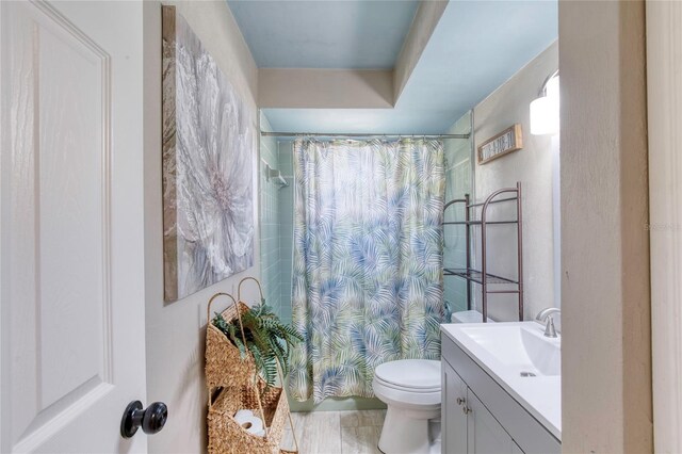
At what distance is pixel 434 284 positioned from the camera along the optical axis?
7.10ft

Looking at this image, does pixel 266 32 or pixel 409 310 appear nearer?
pixel 266 32

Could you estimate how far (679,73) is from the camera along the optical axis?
389 mm

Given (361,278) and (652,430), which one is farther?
(361,278)

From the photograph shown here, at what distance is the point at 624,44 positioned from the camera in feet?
1.43

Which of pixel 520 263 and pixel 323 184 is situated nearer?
pixel 520 263

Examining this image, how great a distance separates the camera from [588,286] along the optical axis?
0.49 m

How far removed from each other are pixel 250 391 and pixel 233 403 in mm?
125

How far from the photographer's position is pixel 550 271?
4.63 feet

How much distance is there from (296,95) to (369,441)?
225cm

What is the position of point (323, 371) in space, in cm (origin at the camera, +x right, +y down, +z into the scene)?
(-12, 99, 216)

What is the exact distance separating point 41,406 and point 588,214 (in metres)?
0.81

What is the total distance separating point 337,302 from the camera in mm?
2150

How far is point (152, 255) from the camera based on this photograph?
0.79 m

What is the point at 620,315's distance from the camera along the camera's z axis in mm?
435

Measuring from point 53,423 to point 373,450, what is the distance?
1914 millimetres

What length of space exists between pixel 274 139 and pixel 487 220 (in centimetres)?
175

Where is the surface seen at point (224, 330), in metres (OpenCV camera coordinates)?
(-0.41, 0.37, 1.11)

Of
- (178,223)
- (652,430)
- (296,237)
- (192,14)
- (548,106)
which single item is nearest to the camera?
(652,430)

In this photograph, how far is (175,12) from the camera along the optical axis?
868 mm

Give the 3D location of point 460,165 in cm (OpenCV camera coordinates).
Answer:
(88, -45, 231)

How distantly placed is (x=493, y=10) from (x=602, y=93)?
959mm

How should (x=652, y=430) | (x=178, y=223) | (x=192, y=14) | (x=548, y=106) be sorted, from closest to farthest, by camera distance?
1. (x=652, y=430)
2. (x=178, y=223)
3. (x=192, y=14)
4. (x=548, y=106)
